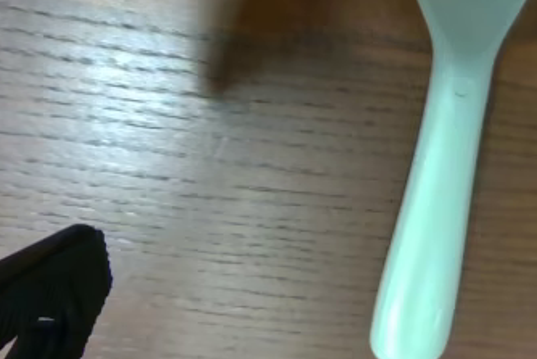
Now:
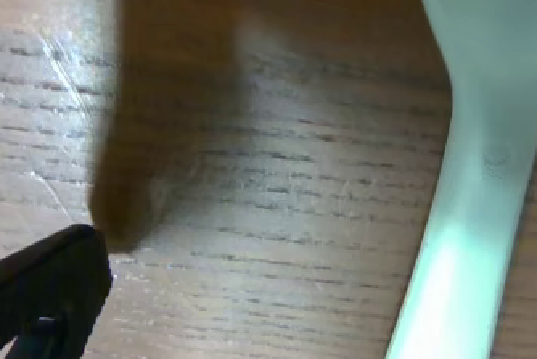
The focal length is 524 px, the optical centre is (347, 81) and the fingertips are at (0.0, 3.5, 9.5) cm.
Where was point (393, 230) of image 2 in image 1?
[390, 163]
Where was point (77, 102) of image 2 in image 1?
[167, 64]
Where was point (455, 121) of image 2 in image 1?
[435, 66]
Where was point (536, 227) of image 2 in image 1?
[495, 158]
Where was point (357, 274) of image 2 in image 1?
[362, 201]
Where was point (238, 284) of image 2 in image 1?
[271, 212]
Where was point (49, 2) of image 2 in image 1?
out of view
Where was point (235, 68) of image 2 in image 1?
[282, 38]
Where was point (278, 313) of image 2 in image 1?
[301, 237]
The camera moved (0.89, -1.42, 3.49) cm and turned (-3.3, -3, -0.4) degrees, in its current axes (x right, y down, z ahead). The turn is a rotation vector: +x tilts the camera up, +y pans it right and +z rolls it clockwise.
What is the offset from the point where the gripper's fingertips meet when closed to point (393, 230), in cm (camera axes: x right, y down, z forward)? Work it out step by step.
Match in image 1: (390, 163)
Lens distortion: small
Without the rotation = (390, 163) rotated by (3.3, 3, 0.4) degrees = (417, 133)
Parallax in y = 133 - 230 = -97 px
Pixels from centre = 133 - 81 = 52 px
Depth = (focal length * move down - pixels from centre * move ahead) / parallax = (524 * (-1.42) - 52 * 3.49) / (-97) = (-744.08 - 181.48) / (-97) = -925.56 / (-97) = 9.5 cm
Right of the camera = (x - centre x) * depth / focal length = (393 - 347) * 9.5 / 524 = 0.8 cm
Down from the camera = (y - centre y) * depth / focal length = (230 - 81) * 9.5 / 524 = 2.7 cm
Offset = (right, down, depth) - fingertips = (0.8, 2.7, 9.5) - (0.0, 3.5, 9.5) = (0.8, -0.8, 0.0) cm
Between the fingers? yes
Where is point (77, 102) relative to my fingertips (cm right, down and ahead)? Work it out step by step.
Match in image 1: (167, 64)
Lens distortion: small
Without the rotation = (167, 64) rotated by (3.3, 3, 0.4) degrees = (197, 33)
Parallax in x = 197 - 77 = 120 px
Pixels from centre = 197 - 347 = -150 px
Depth = (focal length * move right - pixels from centre * move ahead) / parallax = (524 * 0.89 - (-150) * 3.49) / 120 = (466.36 - (-523.5)) / 120 = 989.86 / 120 = 8.2 cm
Right of the camera = (x - centre x) * depth / focal length = (77 - 347) * 8.2 / 524 = -4.2 cm
Down from the camera = (y - centre y) * depth / focal length = (102 - 81) * 8.2 / 524 = 0.3 cm
Offset = (right, down, depth) - fingertips = (-4.2, 0.3, 8.2) - (0.0, 3.5, 9.5) = (-4.2, -3.2, -1.3) cm
Between the fingers? no
